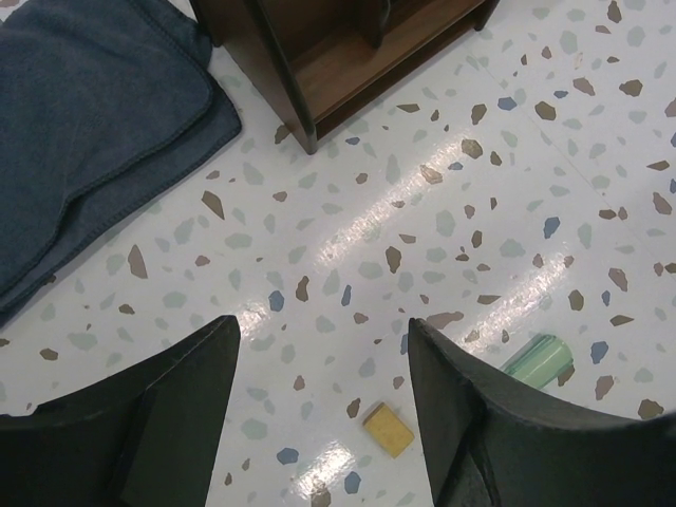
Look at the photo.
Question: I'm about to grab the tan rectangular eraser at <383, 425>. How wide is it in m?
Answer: 0.022 metres

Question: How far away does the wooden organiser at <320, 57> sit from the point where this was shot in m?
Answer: 0.290 metres

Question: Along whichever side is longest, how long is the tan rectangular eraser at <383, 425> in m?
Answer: 0.034 metres

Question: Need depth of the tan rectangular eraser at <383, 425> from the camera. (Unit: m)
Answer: 0.295 metres

